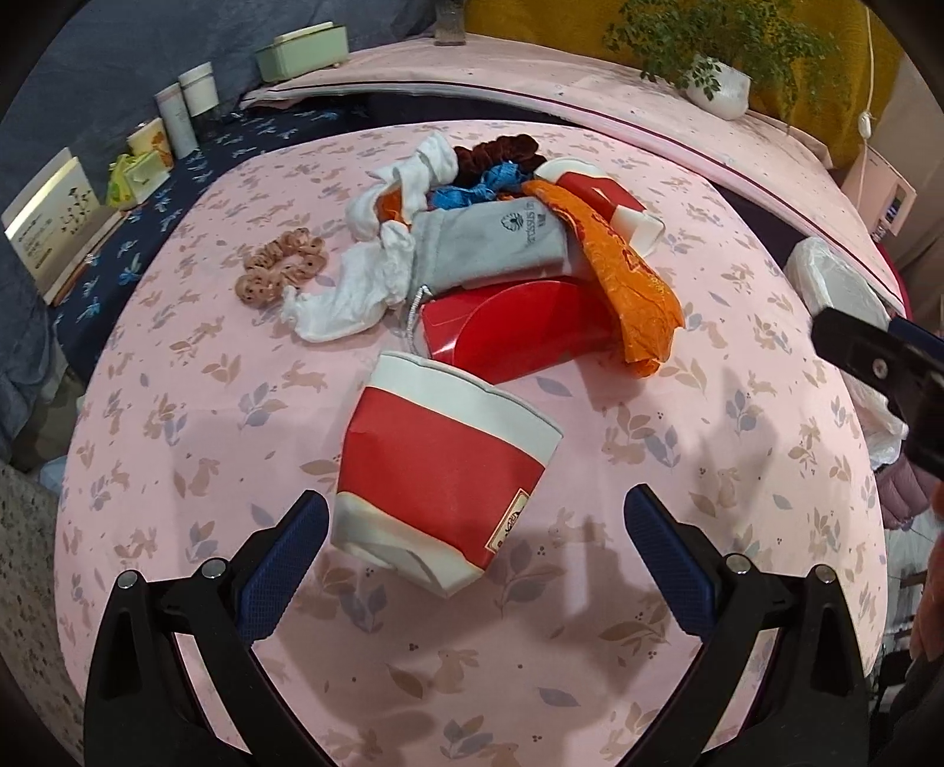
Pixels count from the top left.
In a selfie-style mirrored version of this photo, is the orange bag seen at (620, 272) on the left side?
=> Yes.
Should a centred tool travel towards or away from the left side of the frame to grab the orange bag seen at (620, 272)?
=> Away from.
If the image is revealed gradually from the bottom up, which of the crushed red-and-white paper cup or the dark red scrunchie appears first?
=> The crushed red-and-white paper cup.
